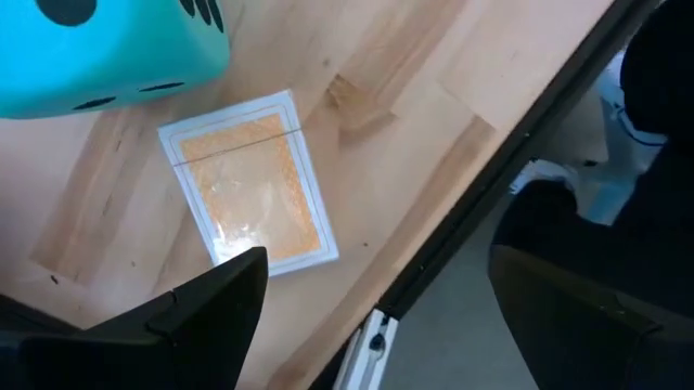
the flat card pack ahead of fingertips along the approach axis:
3 in
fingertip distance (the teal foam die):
4 in
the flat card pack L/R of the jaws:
Left
